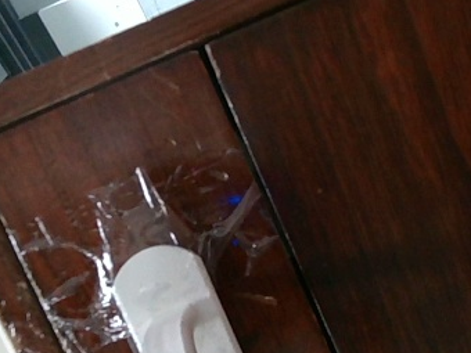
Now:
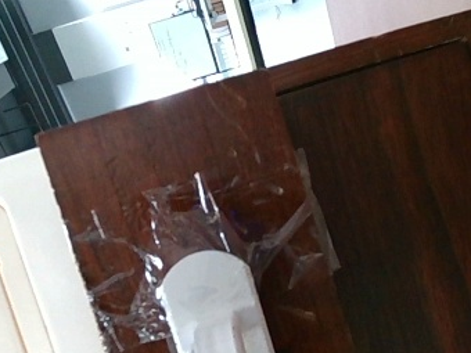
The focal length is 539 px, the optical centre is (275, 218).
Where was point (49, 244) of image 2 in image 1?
out of view
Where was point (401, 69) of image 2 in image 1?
out of view
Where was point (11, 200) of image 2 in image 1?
out of view
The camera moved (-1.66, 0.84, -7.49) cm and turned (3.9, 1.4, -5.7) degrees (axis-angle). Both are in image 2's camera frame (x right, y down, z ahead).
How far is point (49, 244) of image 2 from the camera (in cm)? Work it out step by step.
Same point in image 1: out of view, so can't triangulate
Estimated depth: about 24.4 cm
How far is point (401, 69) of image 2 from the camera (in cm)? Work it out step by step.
Same point in image 1: out of view, so can't triangulate
Estimated depth: about 25.4 cm
